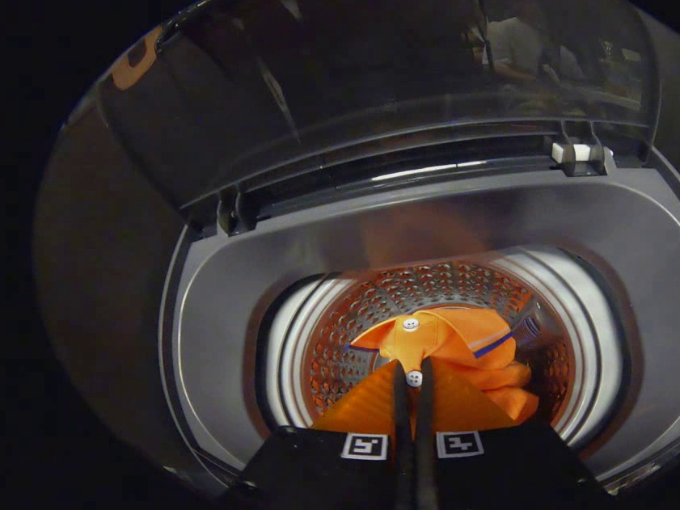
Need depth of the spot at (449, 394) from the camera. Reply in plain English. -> It's about 9.6 cm away.
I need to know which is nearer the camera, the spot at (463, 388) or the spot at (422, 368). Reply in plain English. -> The closer one is the spot at (463, 388).
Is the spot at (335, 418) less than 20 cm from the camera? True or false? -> true
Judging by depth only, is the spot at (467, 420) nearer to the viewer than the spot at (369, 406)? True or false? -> true
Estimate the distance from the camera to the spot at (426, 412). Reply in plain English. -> It's 8.5 cm away.
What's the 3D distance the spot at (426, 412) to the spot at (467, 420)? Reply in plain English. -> Estimated: 1.8 cm.
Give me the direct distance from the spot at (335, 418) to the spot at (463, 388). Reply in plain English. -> It comes to 6.2 cm.
